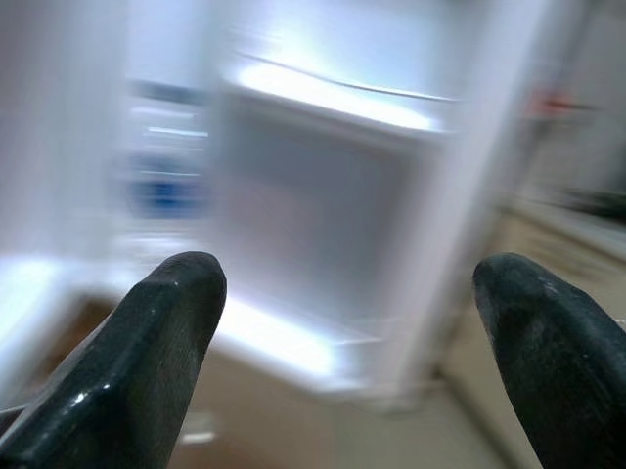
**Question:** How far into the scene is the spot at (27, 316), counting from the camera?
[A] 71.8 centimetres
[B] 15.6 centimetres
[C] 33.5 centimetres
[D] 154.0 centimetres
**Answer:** C

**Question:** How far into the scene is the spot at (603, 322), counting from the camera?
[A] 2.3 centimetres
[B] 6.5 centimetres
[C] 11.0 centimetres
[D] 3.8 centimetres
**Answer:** B

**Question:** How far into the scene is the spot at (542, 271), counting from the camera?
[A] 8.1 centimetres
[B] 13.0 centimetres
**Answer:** A

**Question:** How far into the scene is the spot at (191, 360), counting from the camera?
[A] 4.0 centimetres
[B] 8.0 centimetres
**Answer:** B

